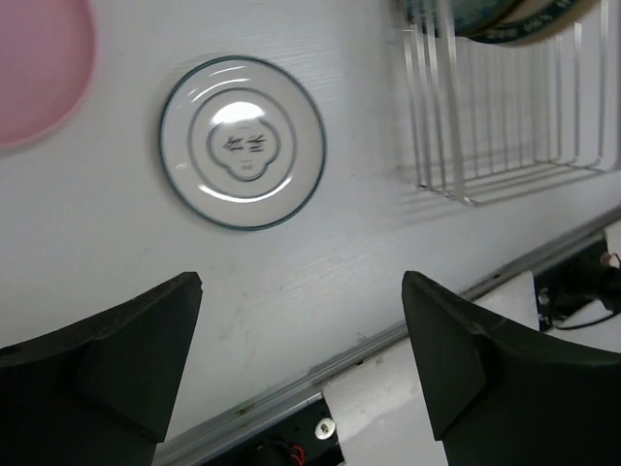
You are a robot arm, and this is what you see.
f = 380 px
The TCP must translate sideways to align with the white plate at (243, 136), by 6.9 cm left.
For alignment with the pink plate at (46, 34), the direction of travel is left.
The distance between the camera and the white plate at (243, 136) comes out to 40.9 cm.
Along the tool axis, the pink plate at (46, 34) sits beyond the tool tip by 26.5 cm.
